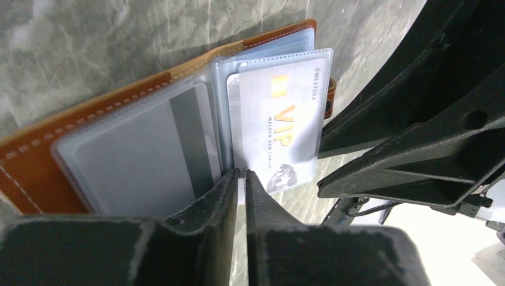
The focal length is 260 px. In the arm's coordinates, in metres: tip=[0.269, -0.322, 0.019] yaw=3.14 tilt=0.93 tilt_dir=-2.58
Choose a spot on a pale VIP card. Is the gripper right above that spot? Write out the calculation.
Pale VIP card: at (280, 120)
Going straight down, the gripper lands at: (230, 169)
Error right in the image ≈ 0.017 m
Error up in the image ≈ 0.032 m
Image right, in the arm's axes = (cos(yaw), sin(yaw)) = (cos(3.14), sin(3.14)) = (-1.000, 0.002)
Image up, in the arm's axes = (-sin(yaw), cos(yaw)) = (-0.002, -1.000)
Move = error right × image right + error up × image up = 0.017 × (-1.000, 0.002) + 0.032 × (-0.002, -1.000) = (-0.017, -0.032) m
Goal = tip + move = (0.269, -0.322) + (-0.017, -0.032) = (0.252, -0.354) m
Distance to move = √((-0.017)² + (-0.032)²) = 0.036 m
Lined up (within 0.02 m)? 0.036 ≥ 0.02, so no
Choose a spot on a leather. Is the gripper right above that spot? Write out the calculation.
Leather: at (36, 161)
Going straight down, the gripper lands at: (230, 169)
Error right in the image ≈ -0.085 m
Error up in the image ≈ 0.044 m
Image right, in the arm's axes = (cos(yaw), sin(yaw)) = (cos(3.14), sin(3.14)) = (-1.000, 0.002)
Image up, in the arm's axes = (-sin(yaw), cos(yaw)) = (-0.002, -1.000)
Move = error right × image right + error up × image up = -0.085 × (-1.000, 0.002) + 0.044 × (-0.002, -1.000) = (0.085, -0.044) m
Goal = tip + move = (0.269, -0.322) + (0.085, -0.044) = (0.354, -0.366) m
Distance to move = √(0.085² + (-0.044)²) = 0.096 m
Lined up (within 0.02 m)? 0.096 ≥ 0.02, so no
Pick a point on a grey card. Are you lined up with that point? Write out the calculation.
Grey card: at (142, 155)
Going straight down, the gripper lands at: (230, 169)
Error right in the image ≈ -0.056 m
Error up in the image ≈ 0.035 m
Image right, in the arm's axes = (cos(yaw), sin(yaw)) = (cos(3.14), sin(3.14)) = (-1.000, 0.002)
Image up, in the arm's axes = (-sin(yaw), cos(yaw)) = (-0.002, -1.000)
Move = error right × image right + error up × image up = -0.056 × (-1.000, 0.002) + 0.035 × (-0.002, -1.000) = (0.056, -0.035) m
Goal = tip + move = (0.269, -0.322) + (0.056, -0.035) = (0.325, -0.357) m
Distance to move = √(0.056² + (-0.035)²) = 0.066 m
Lined up (within 0.02 m)? 0.066 ≥ 0.02, so no
